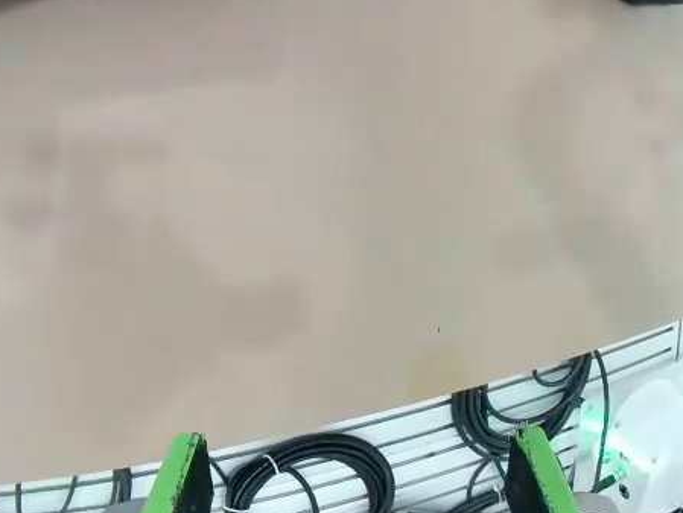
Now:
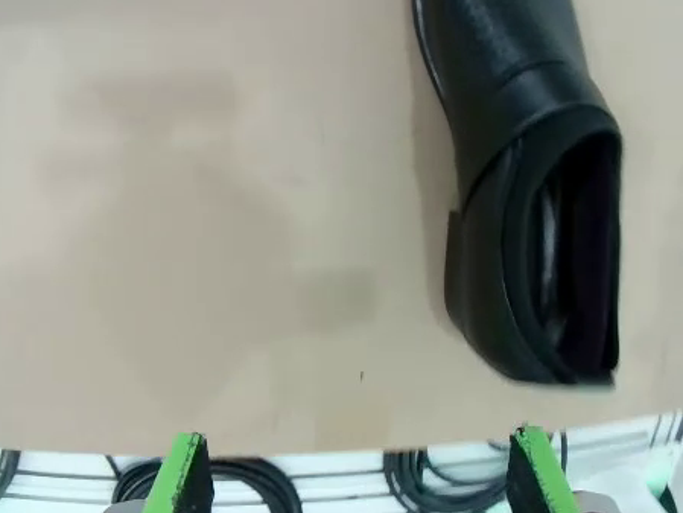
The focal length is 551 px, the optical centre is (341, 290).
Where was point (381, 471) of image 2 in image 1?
[452, 425]
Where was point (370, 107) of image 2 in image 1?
[407, 116]
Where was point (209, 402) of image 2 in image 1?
[325, 376]
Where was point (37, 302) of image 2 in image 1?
[169, 323]
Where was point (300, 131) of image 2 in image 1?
[359, 144]
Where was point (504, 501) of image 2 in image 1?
[561, 432]
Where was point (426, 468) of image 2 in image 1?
[490, 414]
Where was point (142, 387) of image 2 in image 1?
[268, 376]
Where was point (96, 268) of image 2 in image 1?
[217, 284]
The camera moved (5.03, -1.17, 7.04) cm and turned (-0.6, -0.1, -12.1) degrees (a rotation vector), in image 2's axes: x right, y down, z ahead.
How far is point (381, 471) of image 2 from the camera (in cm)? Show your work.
Same point in image 1: (452, 425)
Lens distortion: too large to triangulate
Estimated depth: about 50.7 cm
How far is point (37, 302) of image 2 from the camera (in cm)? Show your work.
Same point in image 1: (169, 323)
Lens distortion: too large to triangulate
Estimated depth: about 25.4 cm
